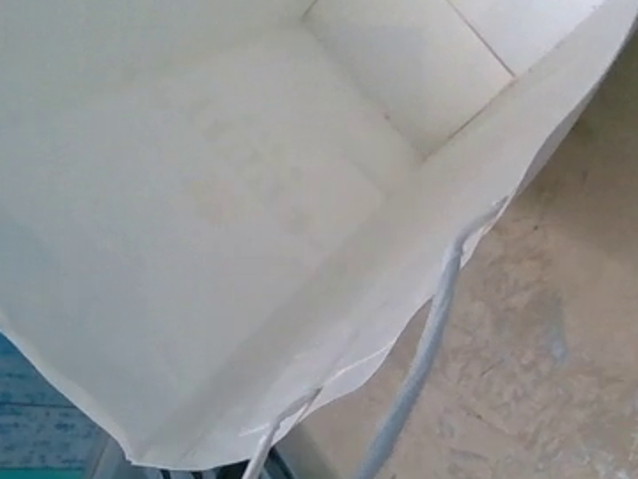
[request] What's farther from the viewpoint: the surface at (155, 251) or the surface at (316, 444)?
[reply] the surface at (316, 444)
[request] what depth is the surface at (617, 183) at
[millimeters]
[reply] 309 mm
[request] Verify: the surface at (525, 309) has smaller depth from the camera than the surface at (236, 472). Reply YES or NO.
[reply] YES
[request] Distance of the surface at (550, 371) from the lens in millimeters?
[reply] 314 mm
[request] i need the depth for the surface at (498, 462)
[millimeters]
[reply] 325 mm
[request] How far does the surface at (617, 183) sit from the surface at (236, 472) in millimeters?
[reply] 329 mm
